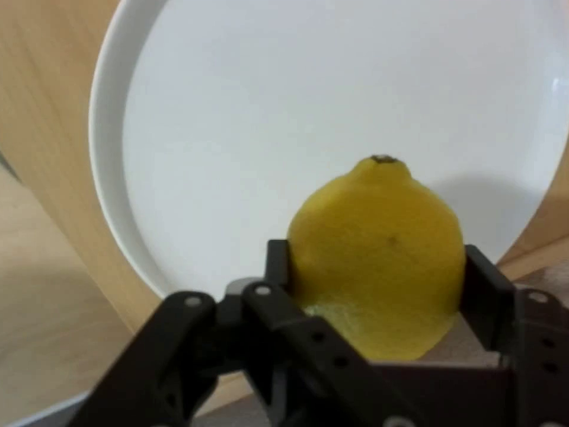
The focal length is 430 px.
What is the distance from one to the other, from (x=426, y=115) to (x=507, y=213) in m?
0.100

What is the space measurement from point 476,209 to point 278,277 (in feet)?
0.651

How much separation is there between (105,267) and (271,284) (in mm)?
157

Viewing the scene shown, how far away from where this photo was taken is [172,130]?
21.6 cm

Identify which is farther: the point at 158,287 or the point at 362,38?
the point at 158,287

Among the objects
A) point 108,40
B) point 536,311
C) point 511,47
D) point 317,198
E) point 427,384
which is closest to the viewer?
point 427,384

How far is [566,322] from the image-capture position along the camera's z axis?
0.362 ft

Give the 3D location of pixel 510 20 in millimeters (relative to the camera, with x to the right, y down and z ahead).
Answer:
(119, -102, 226)

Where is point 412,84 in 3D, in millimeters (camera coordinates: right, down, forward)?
(69, -70, 233)

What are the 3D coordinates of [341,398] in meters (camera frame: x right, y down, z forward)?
(0.010, 0.032, 0.074)

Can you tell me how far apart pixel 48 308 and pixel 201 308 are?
0.765 feet

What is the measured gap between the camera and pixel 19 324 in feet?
0.972

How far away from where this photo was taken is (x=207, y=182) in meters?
0.233

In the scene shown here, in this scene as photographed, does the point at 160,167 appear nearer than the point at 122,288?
Yes

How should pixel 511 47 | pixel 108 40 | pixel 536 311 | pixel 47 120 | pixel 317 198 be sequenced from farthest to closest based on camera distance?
pixel 511 47
pixel 47 120
pixel 108 40
pixel 317 198
pixel 536 311

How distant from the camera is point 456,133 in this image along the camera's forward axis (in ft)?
0.831

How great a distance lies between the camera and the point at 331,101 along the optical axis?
228 millimetres

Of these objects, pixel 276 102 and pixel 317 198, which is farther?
pixel 276 102

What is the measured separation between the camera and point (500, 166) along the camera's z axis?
0.271 metres

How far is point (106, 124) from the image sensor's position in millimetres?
204

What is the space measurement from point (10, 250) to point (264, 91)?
0.186 m

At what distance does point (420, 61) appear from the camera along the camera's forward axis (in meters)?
0.228

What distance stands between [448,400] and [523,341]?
0.024m
